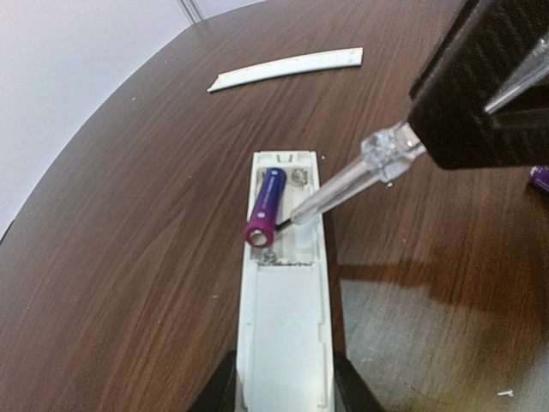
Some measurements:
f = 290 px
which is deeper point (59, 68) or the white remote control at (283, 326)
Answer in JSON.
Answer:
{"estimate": "point (59, 68)"}
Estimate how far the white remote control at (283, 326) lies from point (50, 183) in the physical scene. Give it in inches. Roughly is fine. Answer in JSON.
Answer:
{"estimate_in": 18}
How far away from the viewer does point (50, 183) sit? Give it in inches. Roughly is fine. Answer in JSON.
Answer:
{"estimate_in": 14}
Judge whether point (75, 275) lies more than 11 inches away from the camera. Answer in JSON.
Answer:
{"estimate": false}
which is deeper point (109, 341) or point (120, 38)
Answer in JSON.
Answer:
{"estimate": "point (120, 38)"}
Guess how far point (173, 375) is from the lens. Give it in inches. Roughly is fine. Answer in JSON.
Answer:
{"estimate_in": 5}
